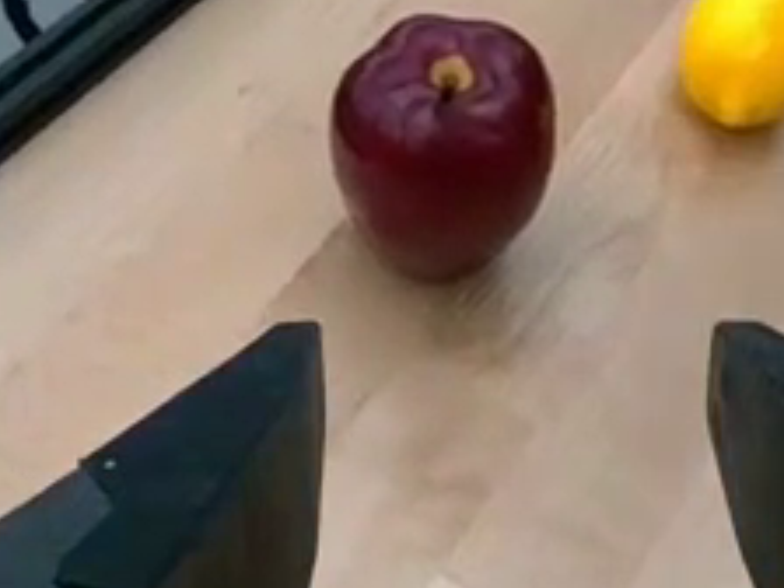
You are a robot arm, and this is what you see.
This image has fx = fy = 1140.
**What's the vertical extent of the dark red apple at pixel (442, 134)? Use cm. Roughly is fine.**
approximately 8 cm

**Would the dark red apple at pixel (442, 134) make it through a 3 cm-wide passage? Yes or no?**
no

